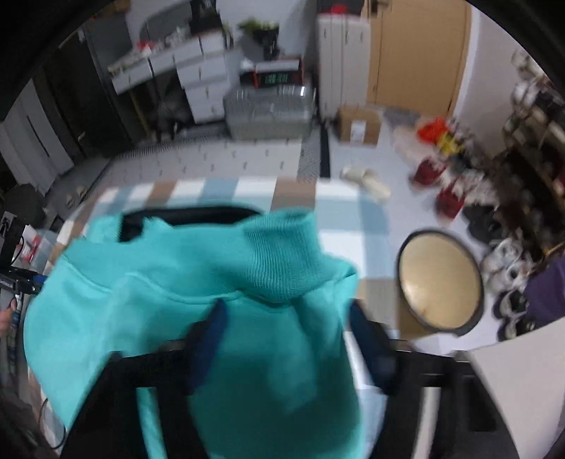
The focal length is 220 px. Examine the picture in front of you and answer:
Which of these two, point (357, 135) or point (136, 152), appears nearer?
point (357, 135)

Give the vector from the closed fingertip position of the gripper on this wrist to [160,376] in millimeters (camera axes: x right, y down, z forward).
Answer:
(-42, 6, -78)

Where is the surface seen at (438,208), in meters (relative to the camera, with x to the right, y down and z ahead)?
(0.619, -0.148, 0.741)

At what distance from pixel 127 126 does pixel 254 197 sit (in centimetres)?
172.0

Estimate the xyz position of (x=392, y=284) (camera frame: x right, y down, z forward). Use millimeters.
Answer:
(111, 43, 212)

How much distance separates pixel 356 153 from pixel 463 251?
0.751m

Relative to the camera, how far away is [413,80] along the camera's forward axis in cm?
106.7

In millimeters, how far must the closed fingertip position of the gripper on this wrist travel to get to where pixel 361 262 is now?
128

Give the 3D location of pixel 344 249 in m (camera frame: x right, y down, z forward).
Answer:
(0.063, 0.006, 0.240)

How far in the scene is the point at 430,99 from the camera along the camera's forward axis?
3.779 feet

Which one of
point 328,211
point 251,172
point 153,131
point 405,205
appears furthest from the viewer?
point 153,131

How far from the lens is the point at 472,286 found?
0.346 m

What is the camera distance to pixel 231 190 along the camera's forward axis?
30.9cm

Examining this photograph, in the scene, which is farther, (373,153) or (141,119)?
(141,119)

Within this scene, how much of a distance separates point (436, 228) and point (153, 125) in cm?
200.2

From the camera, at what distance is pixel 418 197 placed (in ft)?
2.604

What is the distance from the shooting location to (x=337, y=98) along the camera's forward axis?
3.138 ft

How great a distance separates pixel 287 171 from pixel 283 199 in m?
0.681

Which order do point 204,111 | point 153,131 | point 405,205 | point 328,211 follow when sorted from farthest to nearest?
point 153,131 → point 204,111 → point 405,205 → point 328,211

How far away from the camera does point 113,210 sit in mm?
314

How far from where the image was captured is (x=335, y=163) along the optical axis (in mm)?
921

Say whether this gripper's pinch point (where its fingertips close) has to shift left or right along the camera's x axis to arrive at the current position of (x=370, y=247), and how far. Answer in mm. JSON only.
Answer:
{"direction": "right", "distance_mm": 93}

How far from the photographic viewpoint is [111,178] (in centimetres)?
114.1

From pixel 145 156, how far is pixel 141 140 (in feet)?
1.145

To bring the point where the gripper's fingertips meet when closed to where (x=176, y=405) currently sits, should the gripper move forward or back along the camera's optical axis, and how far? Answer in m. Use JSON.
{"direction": "back", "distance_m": 0.088}

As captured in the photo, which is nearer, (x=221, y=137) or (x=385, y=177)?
(x=385, y=177)

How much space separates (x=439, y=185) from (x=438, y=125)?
59.1 cm
